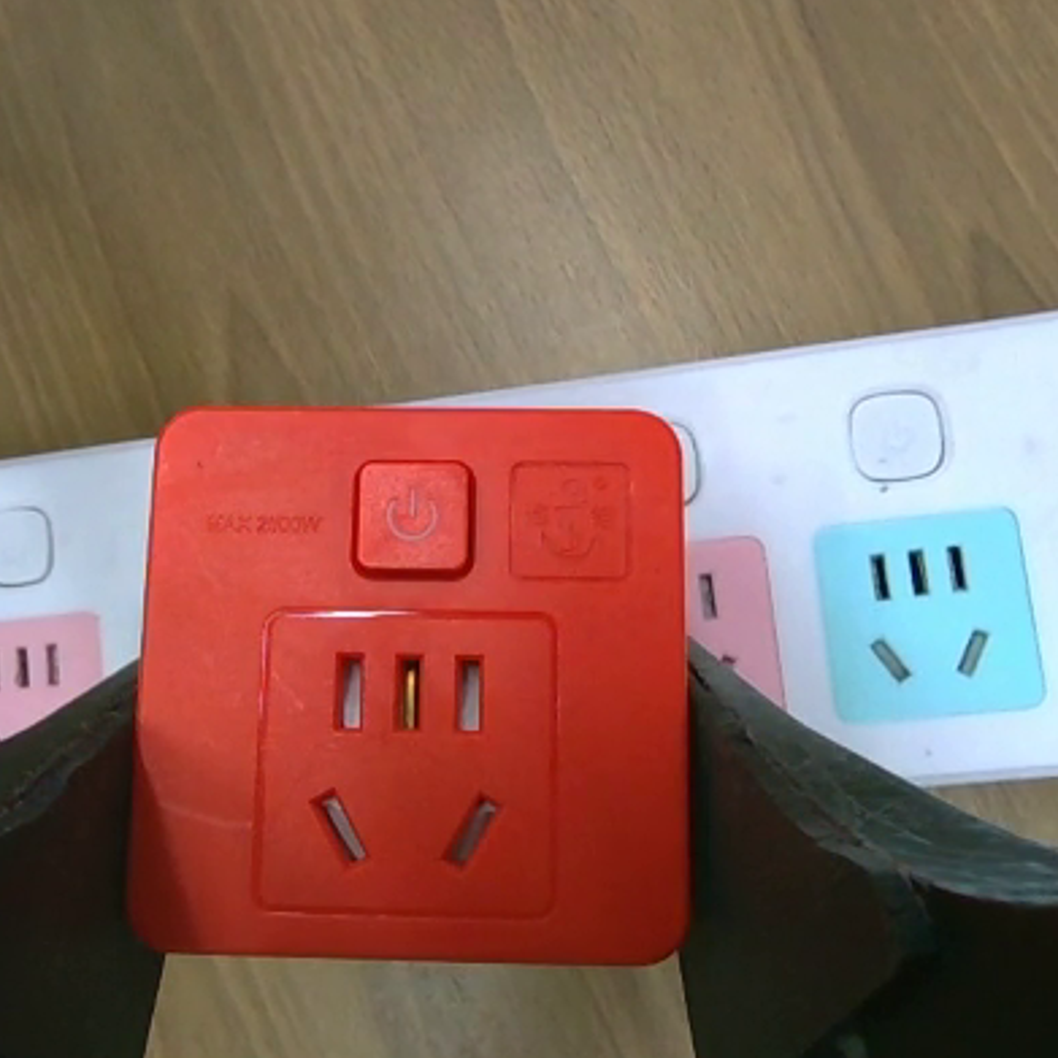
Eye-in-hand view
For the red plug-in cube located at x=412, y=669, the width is fifty-seven millimetres.
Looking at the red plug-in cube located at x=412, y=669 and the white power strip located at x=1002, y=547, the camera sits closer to the red plug-in cube.
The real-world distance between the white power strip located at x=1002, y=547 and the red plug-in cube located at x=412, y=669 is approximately one hundred fourteen millimetres.
